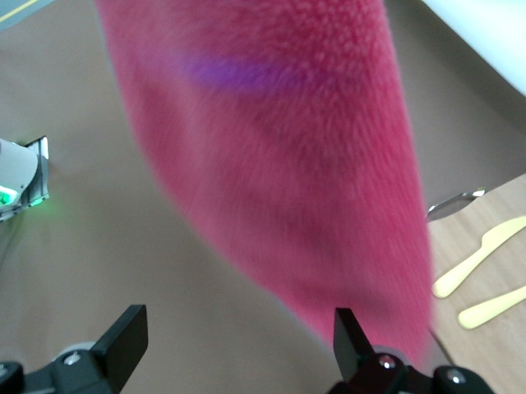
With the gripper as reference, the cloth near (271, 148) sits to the right.
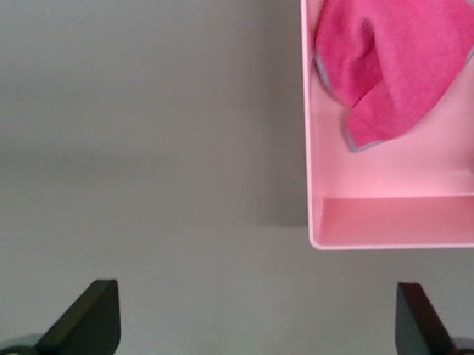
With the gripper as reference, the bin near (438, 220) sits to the right.
